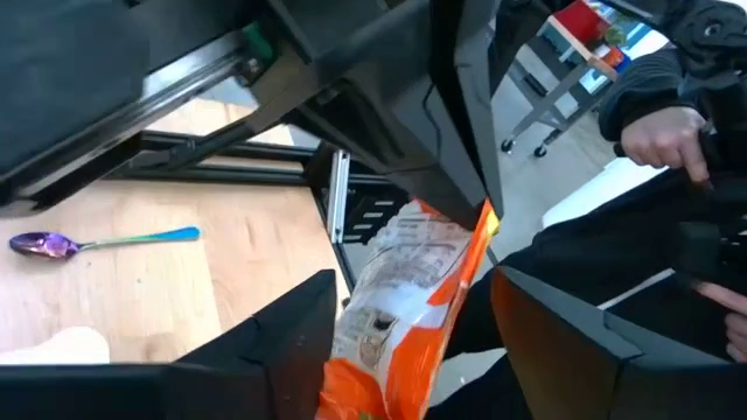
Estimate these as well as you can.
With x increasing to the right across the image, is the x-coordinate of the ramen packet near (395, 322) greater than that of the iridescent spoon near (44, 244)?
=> yes
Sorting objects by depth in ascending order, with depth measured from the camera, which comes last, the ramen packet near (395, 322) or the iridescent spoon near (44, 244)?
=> the iridescent spoon
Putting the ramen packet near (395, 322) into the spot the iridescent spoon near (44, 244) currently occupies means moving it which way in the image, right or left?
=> left
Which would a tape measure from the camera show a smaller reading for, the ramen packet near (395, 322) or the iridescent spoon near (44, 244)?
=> the ramen packet
